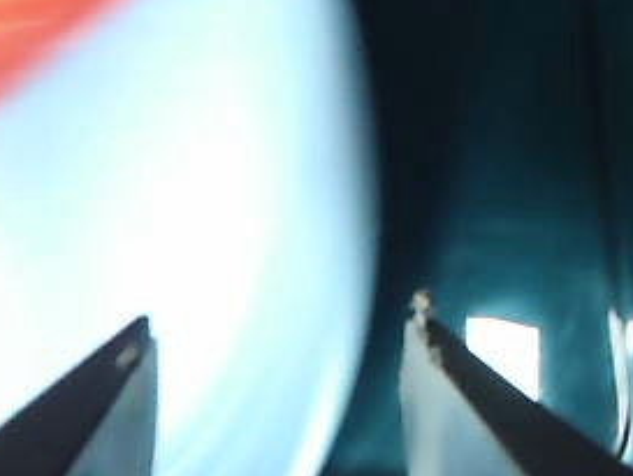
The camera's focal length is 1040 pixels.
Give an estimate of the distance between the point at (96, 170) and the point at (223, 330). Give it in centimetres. It comes to 3.7 cm.
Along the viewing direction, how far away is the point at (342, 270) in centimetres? About 16.3 cm from the camera.
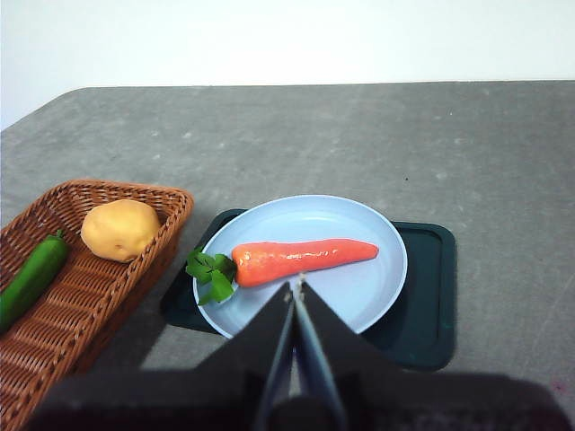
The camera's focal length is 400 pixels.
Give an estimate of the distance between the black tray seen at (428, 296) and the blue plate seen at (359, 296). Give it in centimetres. It comes to 5.9 cm.
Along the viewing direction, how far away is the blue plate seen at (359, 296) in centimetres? About 36.2 cm from the camera.
